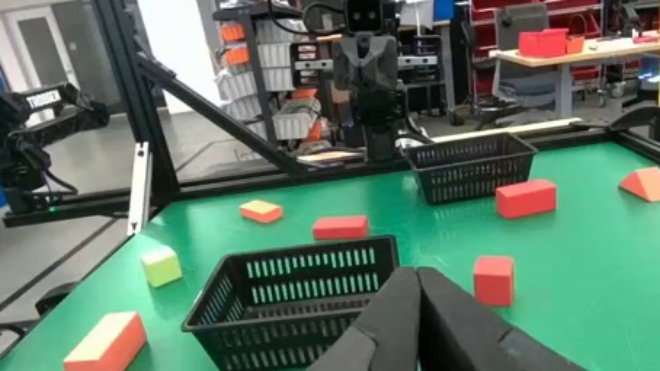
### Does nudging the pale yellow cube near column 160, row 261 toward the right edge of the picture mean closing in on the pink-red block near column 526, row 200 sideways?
yes

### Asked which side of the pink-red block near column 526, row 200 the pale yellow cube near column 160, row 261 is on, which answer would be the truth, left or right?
left

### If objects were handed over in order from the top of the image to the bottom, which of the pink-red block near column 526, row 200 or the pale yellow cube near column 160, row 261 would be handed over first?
the pink-red block

